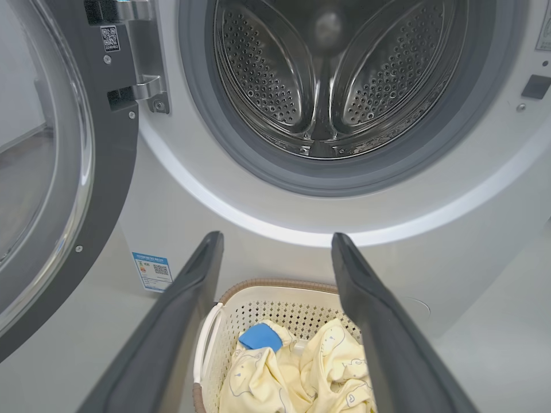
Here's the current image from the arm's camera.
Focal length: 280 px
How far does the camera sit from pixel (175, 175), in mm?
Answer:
Approx. 365 millimetres.
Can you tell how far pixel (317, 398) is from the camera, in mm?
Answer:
Approx. 381 millimetres.
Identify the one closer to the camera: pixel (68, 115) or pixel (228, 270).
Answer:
Pixel (68, 115).
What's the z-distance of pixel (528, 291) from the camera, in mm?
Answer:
Approx. 649 millimetres.
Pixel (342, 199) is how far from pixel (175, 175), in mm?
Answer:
Approx. 221 millimetres.
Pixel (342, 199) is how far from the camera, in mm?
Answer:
Approx. 376 millimetres.
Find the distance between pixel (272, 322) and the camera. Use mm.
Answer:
Approx. 468 millimetres.
